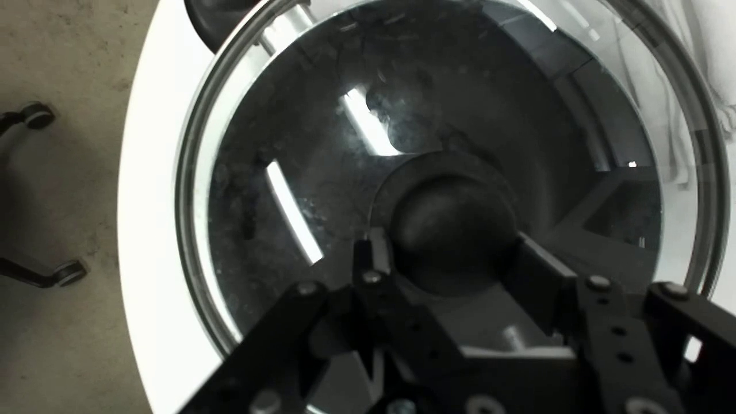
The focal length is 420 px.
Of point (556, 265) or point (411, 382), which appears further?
point (556, 265)

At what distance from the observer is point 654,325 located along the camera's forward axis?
0.375 ft

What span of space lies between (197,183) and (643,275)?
23.3cm

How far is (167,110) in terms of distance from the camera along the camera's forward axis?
343 millimetres

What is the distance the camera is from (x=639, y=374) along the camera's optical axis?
8.1 cm

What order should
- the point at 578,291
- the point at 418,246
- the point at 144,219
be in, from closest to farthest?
the point at 578,291
the point at 418,246
the point at 144,219

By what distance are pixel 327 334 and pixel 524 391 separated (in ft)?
0.169

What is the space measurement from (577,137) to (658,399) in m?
0.164

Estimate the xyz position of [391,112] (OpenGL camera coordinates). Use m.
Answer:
(0.012, 0.049, -0.216)

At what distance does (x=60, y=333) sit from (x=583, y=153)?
53.26 inches

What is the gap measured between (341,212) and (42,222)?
122.2 centimetres

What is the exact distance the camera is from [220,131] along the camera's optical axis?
220 mm

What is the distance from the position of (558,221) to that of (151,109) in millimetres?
314

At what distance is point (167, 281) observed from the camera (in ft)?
1.169

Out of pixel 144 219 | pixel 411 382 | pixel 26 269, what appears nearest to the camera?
pixel 411 382

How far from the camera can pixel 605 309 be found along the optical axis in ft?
0.344

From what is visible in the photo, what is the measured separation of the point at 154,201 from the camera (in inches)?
13.80

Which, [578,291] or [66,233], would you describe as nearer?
[578,291]

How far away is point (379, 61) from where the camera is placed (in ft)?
0.702

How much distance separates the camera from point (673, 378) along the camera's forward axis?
0.373ft

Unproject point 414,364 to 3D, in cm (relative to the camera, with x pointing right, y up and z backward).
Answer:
(0.9, -3.2, -8.5)

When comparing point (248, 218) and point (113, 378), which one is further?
point (113, 378)

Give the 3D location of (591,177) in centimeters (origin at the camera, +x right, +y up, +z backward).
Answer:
(11.3, 1.6, -21.4)
